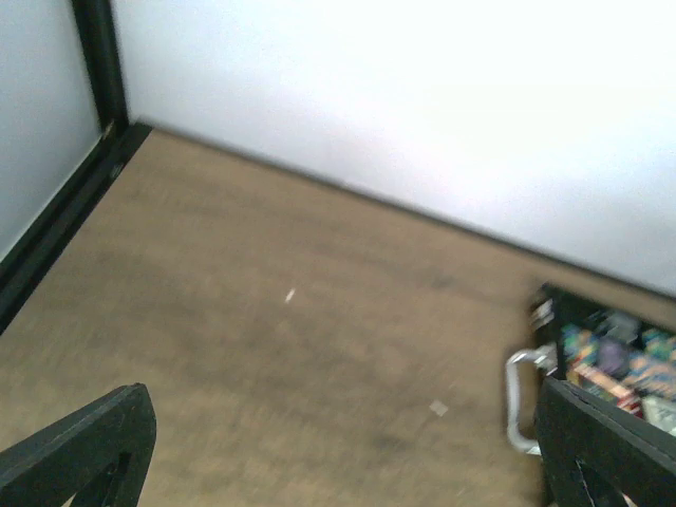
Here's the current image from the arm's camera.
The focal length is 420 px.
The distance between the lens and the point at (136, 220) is 42 centimeters.
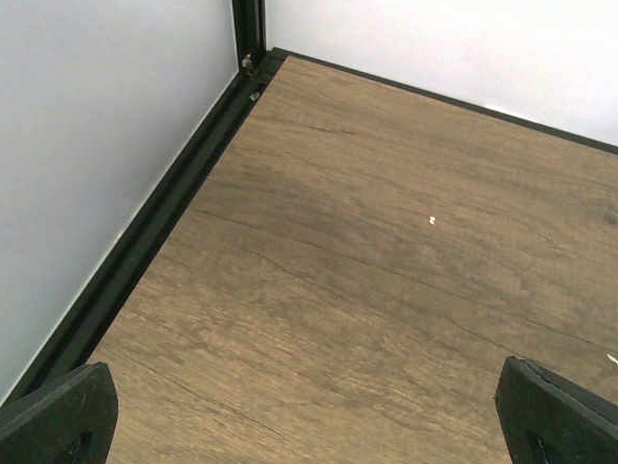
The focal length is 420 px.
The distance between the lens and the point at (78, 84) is 31 centimeters.
